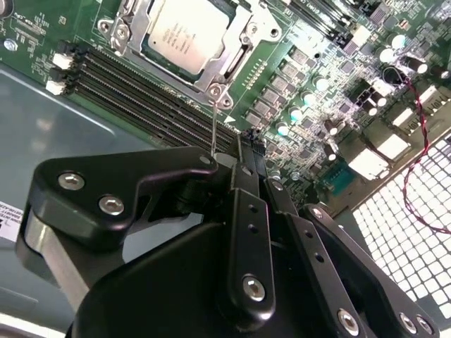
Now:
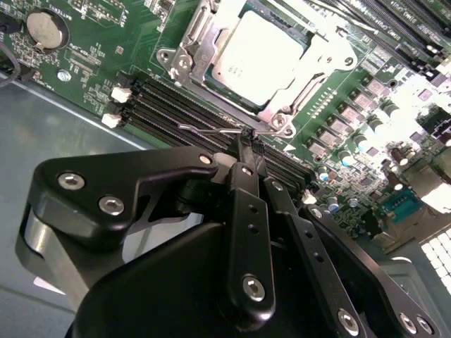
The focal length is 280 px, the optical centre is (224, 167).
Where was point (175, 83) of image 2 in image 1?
[116, 53]
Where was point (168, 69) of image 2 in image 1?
[109, 39]
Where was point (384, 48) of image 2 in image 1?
[305, 21]
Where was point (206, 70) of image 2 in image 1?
[143, 40]
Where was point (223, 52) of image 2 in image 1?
[156, 21]
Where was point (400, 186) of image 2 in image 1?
[333, 156]
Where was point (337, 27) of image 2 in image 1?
[260, 0]
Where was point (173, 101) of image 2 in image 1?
[116, 72]
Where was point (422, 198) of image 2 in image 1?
[349, 164]
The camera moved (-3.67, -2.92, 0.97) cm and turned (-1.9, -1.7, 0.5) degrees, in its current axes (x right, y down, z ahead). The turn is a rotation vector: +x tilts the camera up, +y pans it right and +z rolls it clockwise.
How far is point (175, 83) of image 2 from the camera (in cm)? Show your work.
Match in image 1: (116, 53)
Lens distortion: small
With the camera's turn undone = (116, 53) rotated by (1.9, 1.7, -0.5) degrees = (123, 44)
Disparity in x = 123 - 175 = -52 px
Pixels from centre = 123 - 224 = -101 px
Depth = (focal length × move right - pixels from centre × move ahead) / disparity = (280 × (-3.67) - (-101) × 0.97) / (-52) = (-1027.6 - (-97.97)) / (-52) = -929.63 / (-52) = 17.9 cm
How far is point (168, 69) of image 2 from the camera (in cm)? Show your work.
Match in image 1: (109, 39)
Lens distortion: small
With the camera's turn undone = (109, 39) rotated by (1.9, 1.7, -0.5) degrees = (116, 30)
Disparity in x = 116 - 168 = -52 px
Pixels from centre = 116 - 224 = -108 px
Depth = (focal length × move right - pixels from centre × move ahead) / disparity = (280 × (-3.67) - (-108) × 0.97) / (-52) = (-1027.6 - (-104.76)) / (-52) = -922.84 / (-52) = 17.7 cm
